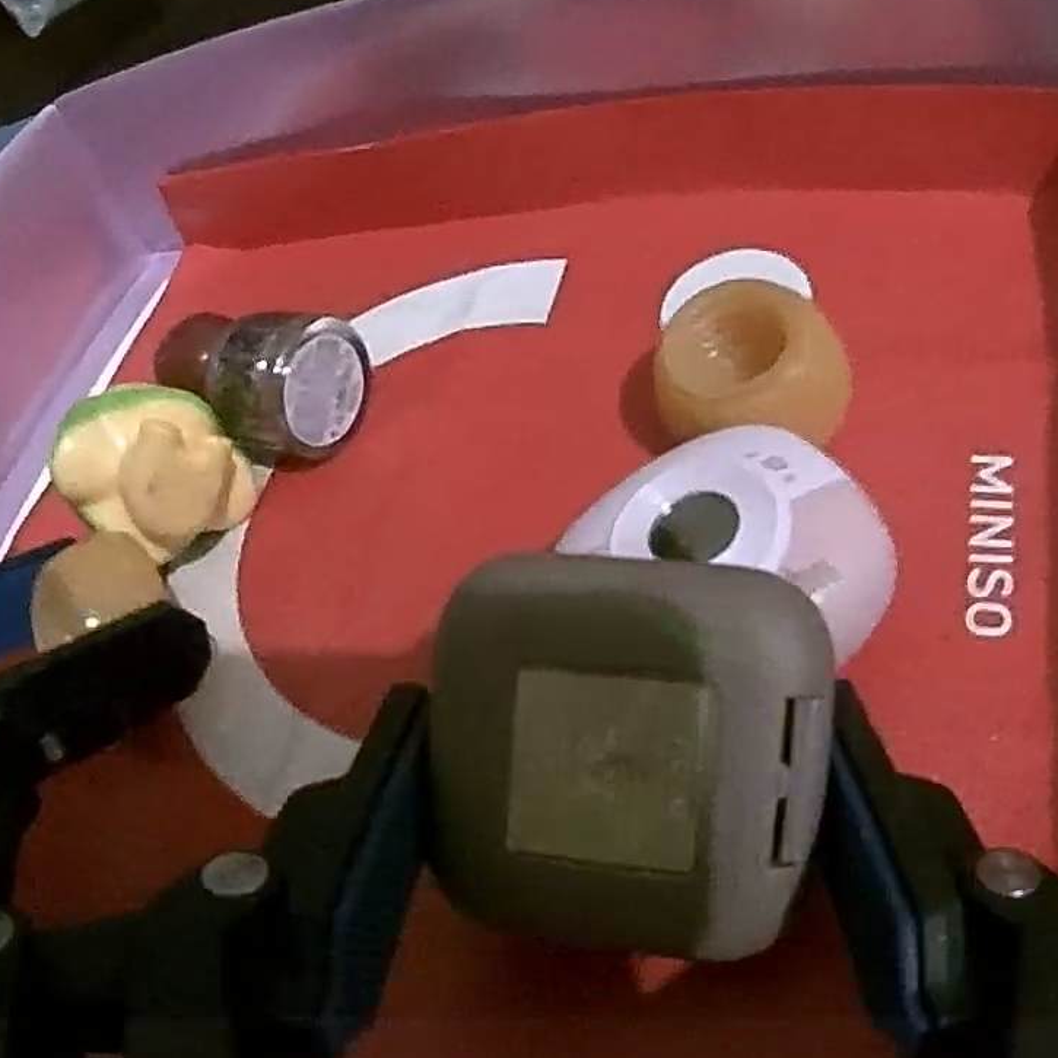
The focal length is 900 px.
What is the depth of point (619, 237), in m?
0.207
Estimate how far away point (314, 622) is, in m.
0.166
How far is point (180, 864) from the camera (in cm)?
13.9
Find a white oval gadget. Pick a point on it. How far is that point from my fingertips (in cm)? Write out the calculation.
Where the fingertips would meet: pixel (623, 722), depth ≈ 12.9 cm
White oval gadget: pixel (747, 495), depth ≈ 12.8 cm
Forward = object depth − fingertip depth = 12.8 − 12.9 = -0.1 cm
Right of the fingertips ≈ 1.8 cm
Down from the fingertips ≈ -3.4 cm
Distance = √(forward² + right² + down²) = √((-0.1)² + 1.8² + (-3.4)²) = 3.8 cm
